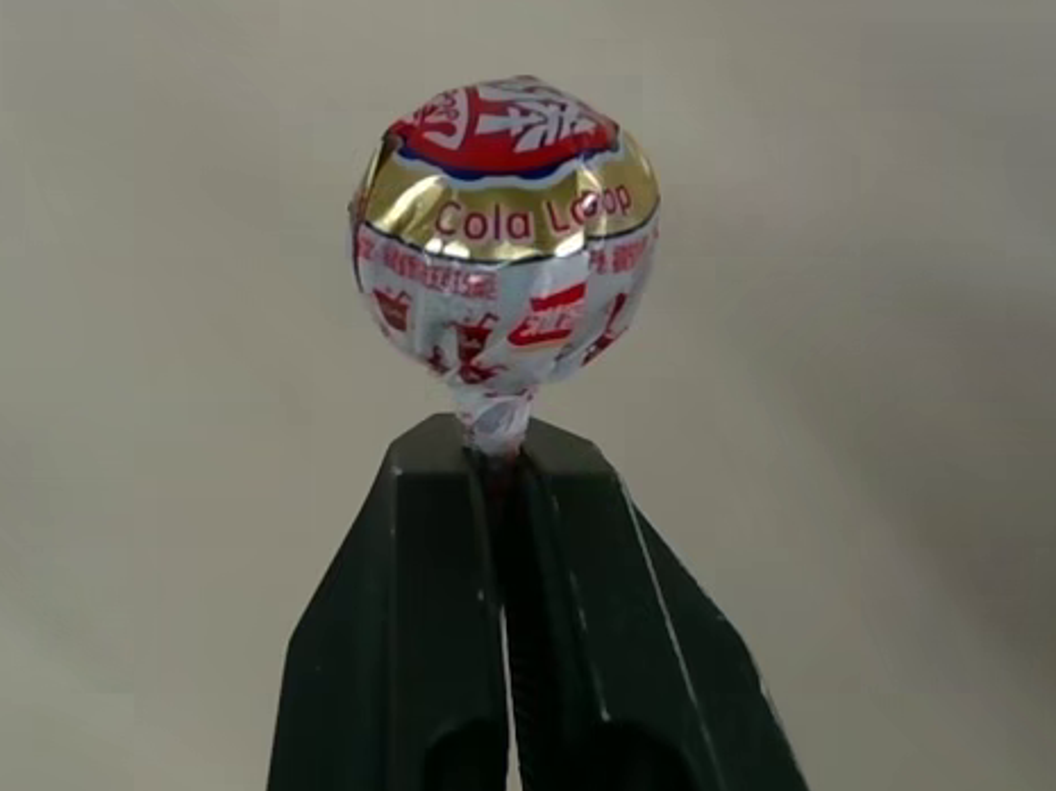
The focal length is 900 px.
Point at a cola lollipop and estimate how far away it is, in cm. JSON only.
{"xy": [503, 230], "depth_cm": 7.5}
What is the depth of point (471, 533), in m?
0.073
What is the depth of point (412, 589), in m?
0.067
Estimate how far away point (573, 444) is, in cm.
8.6
